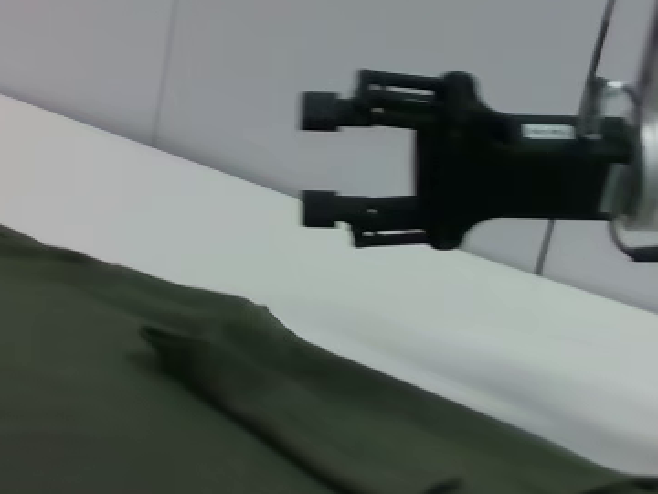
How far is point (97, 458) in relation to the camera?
0.458 meters

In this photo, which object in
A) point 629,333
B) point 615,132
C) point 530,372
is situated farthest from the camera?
point 629,333

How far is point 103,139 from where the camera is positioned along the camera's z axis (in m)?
0.995

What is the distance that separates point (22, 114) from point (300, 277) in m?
0.403

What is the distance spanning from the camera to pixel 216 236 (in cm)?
79.1

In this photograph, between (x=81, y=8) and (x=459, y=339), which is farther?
(x=81, y=8)

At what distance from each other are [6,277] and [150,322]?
0.292ft

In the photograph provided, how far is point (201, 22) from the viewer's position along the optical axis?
0.973 m

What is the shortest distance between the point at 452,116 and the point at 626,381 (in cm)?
26.7

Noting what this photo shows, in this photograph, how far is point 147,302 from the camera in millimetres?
629

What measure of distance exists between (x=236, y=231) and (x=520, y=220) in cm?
22.6

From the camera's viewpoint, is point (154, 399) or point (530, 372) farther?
point (530, 372)

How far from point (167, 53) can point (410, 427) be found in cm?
55.4

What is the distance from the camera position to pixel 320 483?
475mm

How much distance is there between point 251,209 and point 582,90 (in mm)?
270

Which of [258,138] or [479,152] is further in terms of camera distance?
[258,138]

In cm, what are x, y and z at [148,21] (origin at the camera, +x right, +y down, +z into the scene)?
(-16.2, -20.3, 99.7)

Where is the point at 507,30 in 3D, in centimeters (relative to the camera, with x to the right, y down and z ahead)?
(13.7, -16.6, 85.5)

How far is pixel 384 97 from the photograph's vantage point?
50.5 centimetres

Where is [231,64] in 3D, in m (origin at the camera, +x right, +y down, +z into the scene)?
(-0.085, -0.159, 0.968)

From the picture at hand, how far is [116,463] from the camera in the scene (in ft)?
1.497

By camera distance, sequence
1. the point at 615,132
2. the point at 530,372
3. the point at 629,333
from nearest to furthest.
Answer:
the point at 615,132
the point at 530,372
the point at 629,333

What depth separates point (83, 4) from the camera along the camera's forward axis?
40.33 inches
